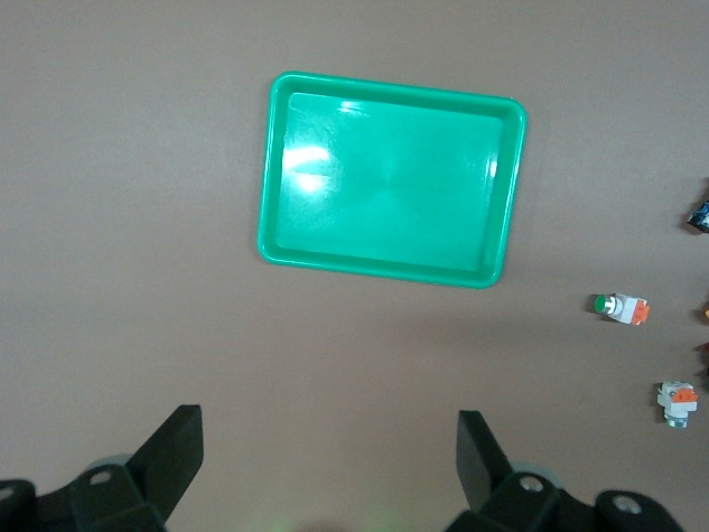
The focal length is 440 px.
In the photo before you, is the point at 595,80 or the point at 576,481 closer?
the point at 595,80

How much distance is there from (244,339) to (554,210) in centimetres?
48.2

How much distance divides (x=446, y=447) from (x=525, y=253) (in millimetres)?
316

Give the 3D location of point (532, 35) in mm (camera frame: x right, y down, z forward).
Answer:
(237, -307, 575)

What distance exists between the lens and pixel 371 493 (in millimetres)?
671

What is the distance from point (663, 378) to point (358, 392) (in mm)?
458

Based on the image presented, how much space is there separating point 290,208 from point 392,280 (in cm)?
17.6

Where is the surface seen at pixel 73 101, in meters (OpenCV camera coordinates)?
(-0.384, -0.225, 0.593)

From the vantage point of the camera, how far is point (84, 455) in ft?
2.190

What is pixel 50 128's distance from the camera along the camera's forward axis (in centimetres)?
59.9

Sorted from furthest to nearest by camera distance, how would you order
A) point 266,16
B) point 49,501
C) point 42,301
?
1. point 42,301
2. point 266,16
3. point 49,501

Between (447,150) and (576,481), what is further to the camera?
(576,481)

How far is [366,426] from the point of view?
0.655 metres

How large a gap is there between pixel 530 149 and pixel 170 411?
0.649 metres

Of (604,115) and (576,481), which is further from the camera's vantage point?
(576,481)

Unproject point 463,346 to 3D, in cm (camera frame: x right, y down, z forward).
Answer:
(16.0, 11.9, 63.6)

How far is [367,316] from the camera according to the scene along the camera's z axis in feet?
2.070

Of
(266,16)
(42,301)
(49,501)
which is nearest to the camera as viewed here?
(49,501)

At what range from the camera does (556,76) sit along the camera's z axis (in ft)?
1.909

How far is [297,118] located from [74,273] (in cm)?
39.2

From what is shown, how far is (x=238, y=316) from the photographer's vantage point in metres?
0.633

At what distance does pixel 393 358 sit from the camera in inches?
25.18

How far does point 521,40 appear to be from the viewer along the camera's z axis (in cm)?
57.6
